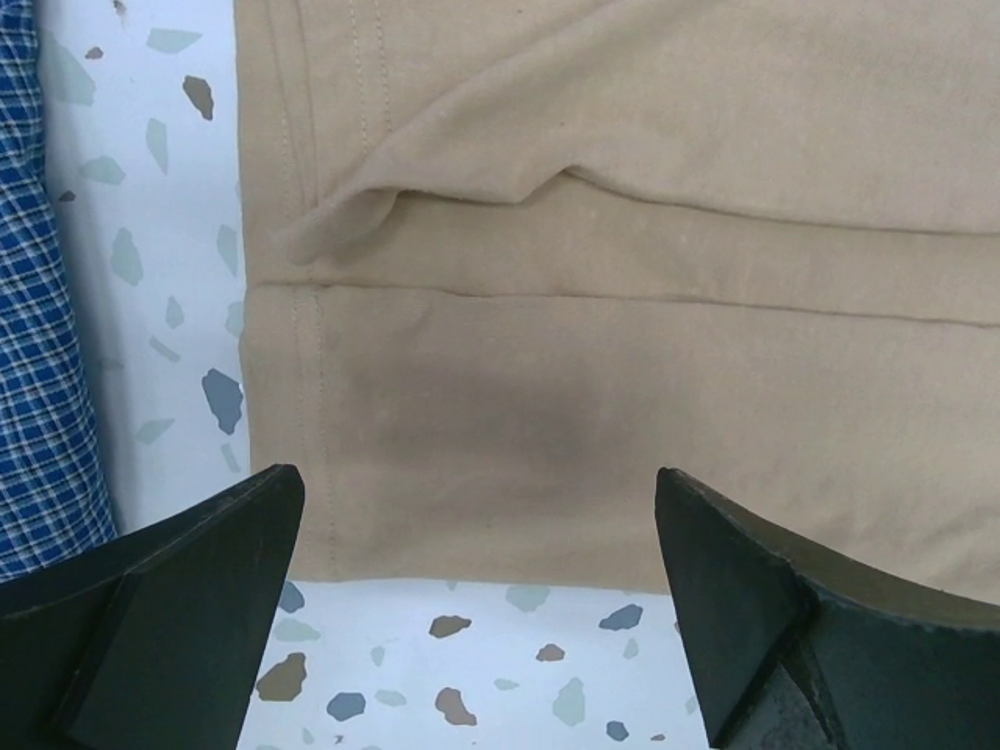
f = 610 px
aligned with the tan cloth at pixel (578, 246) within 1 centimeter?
nope
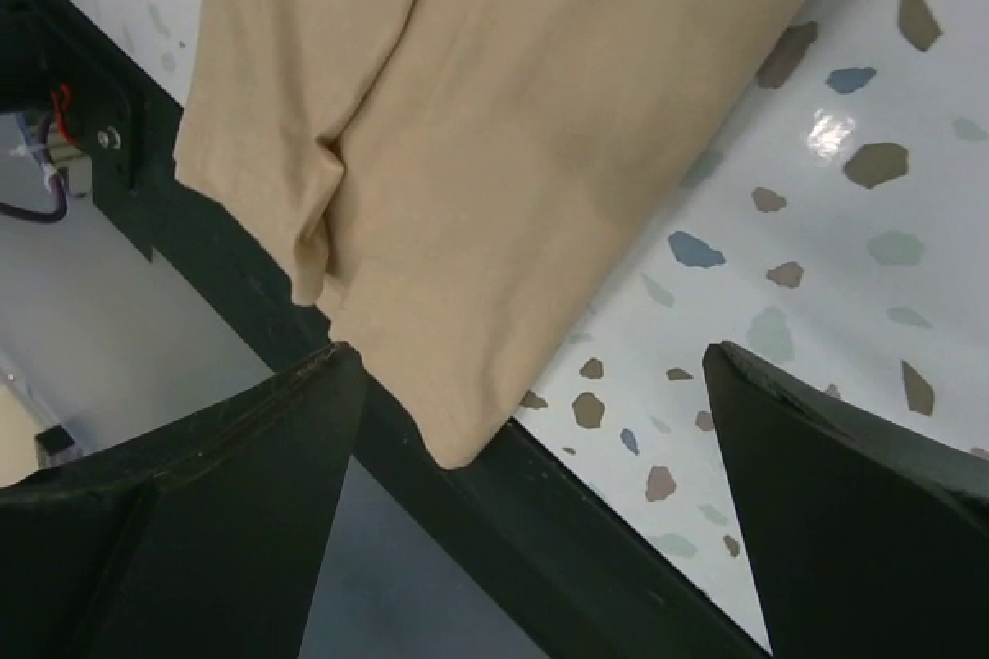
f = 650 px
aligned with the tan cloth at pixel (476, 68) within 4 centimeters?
yep
